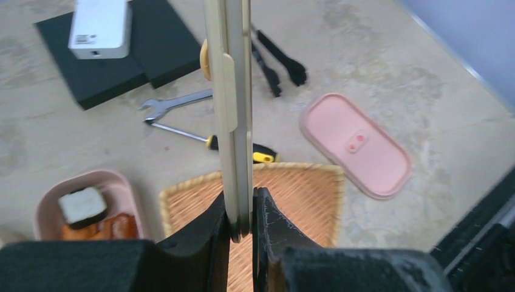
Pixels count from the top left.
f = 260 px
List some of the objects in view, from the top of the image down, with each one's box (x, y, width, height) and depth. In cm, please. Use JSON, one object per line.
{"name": "white plastic box", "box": [68, 0, 64, 59], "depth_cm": 37.5}
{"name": "black plastic utensil", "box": [251, 42, 31, 55], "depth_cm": 39.9}
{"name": "silver wrench", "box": [139, 89, 74, 35], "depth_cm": 38.9}
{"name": "pink plastic container", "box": [300, 93, 111, 107], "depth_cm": 40.1}
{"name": "yellow black screwdriver", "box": [148, 123, 131, 41], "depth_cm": 35.6}
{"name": "woven basket", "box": [160, 162, 184, 130], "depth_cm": 33.9}
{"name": "pink plastic container", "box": [33, 169, 117, 71], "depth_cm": 33.6}
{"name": "black white sponge", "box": [58, 187, 49, 43], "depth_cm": 29.4}
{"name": "orange food piece", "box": [111, 214, 27, 25], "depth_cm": 30.5}
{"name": "orange food piece", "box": [61, 223, 37, 17], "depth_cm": 29.8}

